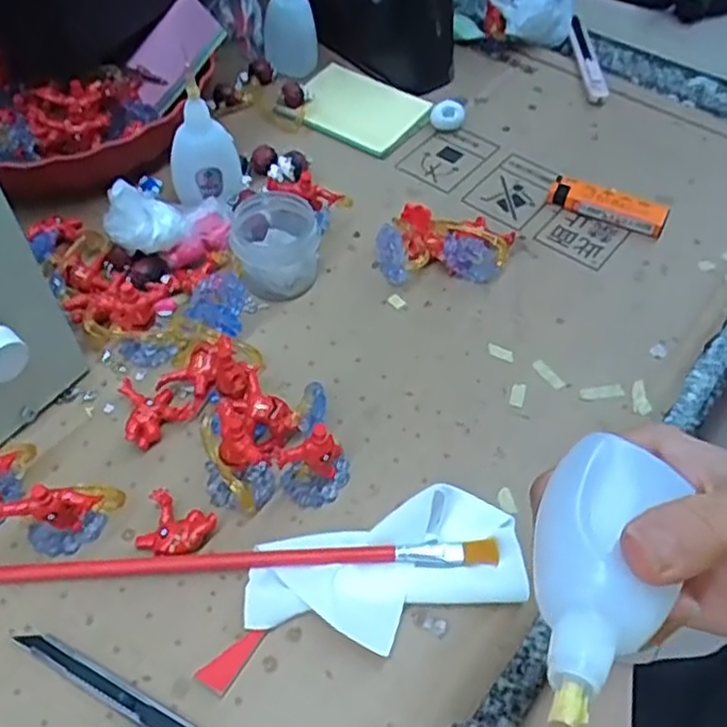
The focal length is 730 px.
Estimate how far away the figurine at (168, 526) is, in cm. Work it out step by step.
Edge pixels: (149, 498), (217, 521)
Real size ≈ 3.6 cm
Size in the image = √((217 − 149)² + (521 − 498)²) = 72 px
Distance from the camera = focal length × real size ÷ size in the image = 730 × 3.6 ÷ 72 = 36.5 cm
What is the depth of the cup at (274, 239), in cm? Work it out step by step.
Edge pixels: (274, 191), (274, 300)
Real size ≈ 6.9 cm
Size in the image = 300 − 191 = 109 px
Distance from the camera = focal length × real size ÷ size in the image = 730 × 6.9 ÷ 109 = 46.2 cm
